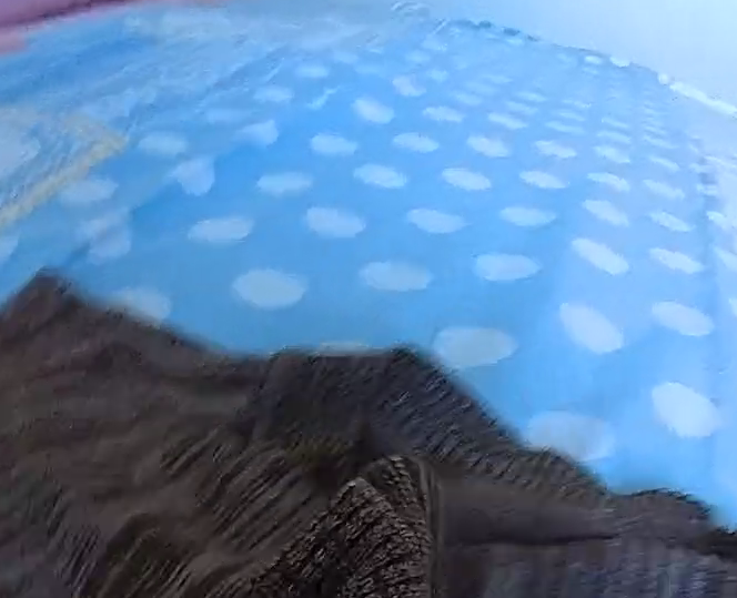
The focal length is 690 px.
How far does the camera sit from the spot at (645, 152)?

About 0.567 metres

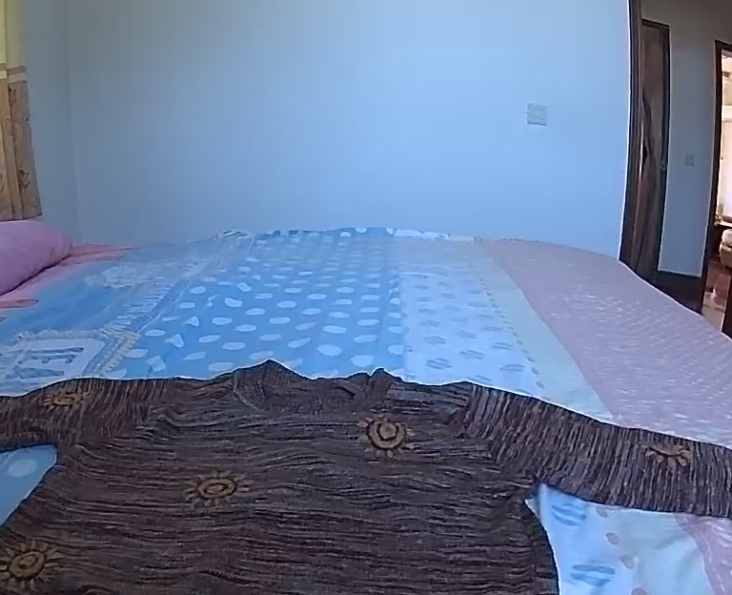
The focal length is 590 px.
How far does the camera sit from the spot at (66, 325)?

About 0.855 metres

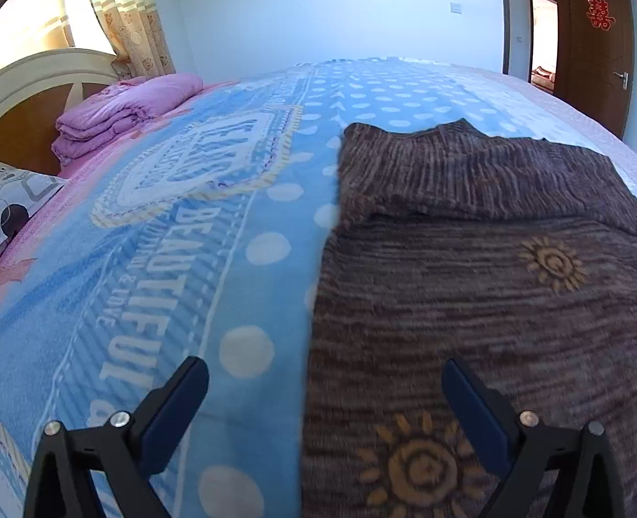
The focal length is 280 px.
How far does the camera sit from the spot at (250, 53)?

About 1.695 metres

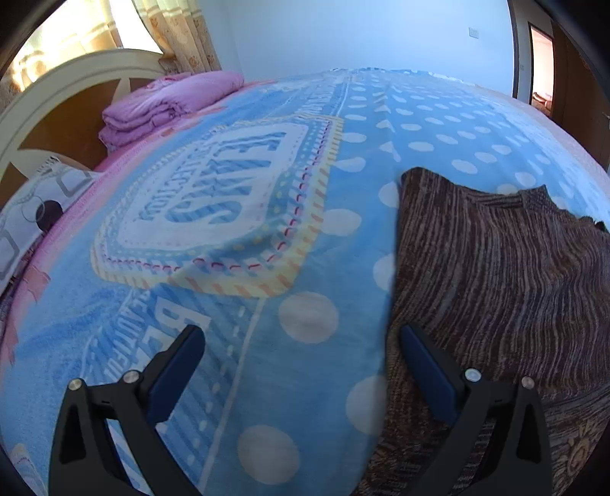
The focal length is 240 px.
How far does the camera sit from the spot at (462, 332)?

About 0.089 metres

